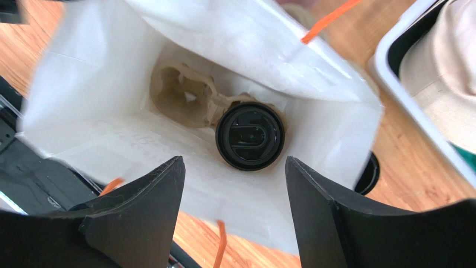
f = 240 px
how far ahead of the gripper tips is the round black plastic lid near [249, 136] along its axis
Use centimetres. Leave out the unit.
10.6
The moulded pulp cup carrier near [184, 95], left of the hand or right of it?
left
Gripper aimed at the round black plastic lid near [249, 136], within 5.1 cm? (Y/N)
N
